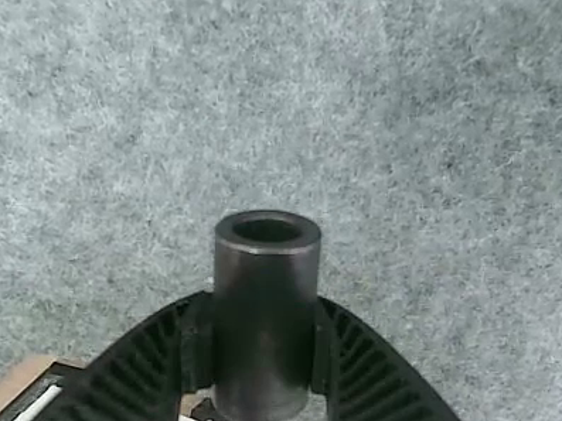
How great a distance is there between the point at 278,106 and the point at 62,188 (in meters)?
0.07

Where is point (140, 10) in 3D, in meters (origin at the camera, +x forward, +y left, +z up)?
(0.190, 0.041, 0.059)

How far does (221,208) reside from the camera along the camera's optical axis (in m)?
0.21

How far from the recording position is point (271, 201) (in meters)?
0.21

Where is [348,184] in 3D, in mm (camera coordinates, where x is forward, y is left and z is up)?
(209, -22, 9)

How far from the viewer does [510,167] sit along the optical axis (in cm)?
20.9

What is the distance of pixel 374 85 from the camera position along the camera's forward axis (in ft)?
0.65

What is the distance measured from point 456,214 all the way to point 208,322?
0.12 m

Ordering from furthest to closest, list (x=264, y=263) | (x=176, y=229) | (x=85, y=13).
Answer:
(x=176, y=229) > (x=85, y=13) > (x=264, y=263)

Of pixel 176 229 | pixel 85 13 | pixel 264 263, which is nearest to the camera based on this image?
pixel 264 263

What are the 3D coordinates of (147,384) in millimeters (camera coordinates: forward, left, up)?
(104, 21, -28)

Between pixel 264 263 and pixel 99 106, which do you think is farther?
pixel 99 106

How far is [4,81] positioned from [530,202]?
0.17 metres

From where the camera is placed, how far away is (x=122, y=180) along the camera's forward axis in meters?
0.20

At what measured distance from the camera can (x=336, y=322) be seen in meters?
0.12

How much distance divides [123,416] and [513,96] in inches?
6.27

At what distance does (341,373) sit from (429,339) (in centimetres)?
12.7

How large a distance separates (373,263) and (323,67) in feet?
0.23

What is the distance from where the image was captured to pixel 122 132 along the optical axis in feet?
0.66

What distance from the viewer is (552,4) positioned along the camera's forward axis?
194 mm

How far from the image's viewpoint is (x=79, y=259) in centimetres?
21.3

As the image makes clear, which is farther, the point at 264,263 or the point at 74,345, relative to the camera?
the point at 74,345

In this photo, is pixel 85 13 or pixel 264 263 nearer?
pixel 264 263
